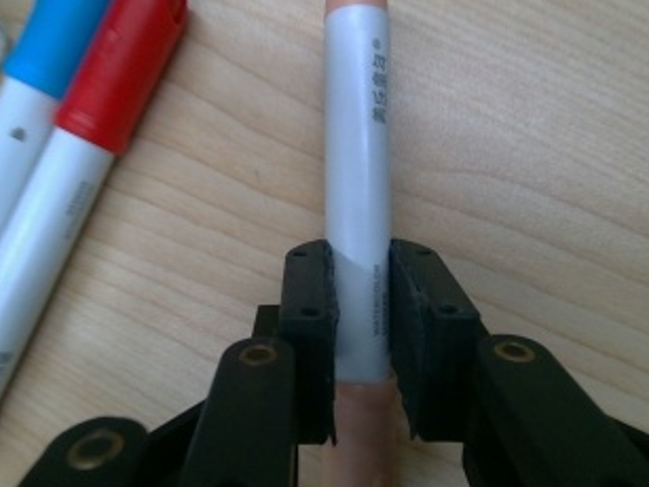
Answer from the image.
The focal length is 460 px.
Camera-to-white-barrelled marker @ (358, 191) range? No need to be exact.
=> It's 9 centimetres away.
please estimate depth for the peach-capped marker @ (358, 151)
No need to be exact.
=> Depth: 9 centimetres.
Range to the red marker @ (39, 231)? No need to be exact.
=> Its depth is about 11 centimetres.
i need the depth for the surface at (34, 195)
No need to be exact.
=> Close to 11 centimetres.
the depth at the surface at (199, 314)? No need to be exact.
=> Maybe 12 centimetres.
